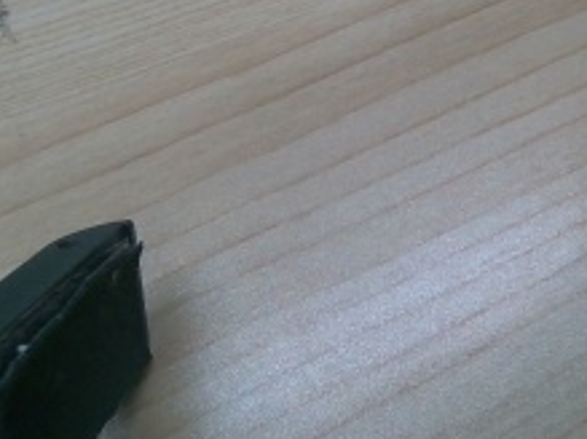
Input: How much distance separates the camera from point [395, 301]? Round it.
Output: 11 centimetres
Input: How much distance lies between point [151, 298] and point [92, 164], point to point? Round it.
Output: 3 centimetres
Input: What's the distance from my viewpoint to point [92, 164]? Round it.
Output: 12 centimetres
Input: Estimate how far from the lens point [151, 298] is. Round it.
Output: 11 centimetres
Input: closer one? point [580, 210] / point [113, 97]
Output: point [580, 210]
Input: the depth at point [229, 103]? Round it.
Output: 13 centimetres
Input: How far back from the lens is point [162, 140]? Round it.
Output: 13 centimetres
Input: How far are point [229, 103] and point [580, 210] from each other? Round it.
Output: 8 centimetres
